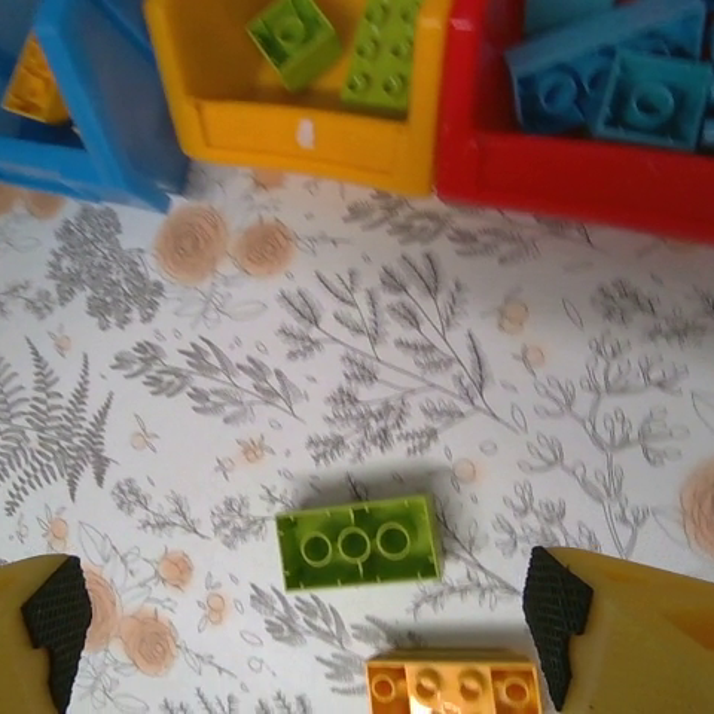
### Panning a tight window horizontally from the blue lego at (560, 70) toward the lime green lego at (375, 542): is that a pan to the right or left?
Left

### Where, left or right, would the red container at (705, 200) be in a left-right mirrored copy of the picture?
Left

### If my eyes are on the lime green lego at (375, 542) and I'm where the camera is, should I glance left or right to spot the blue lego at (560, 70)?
Right

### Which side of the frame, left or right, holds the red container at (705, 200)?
Right

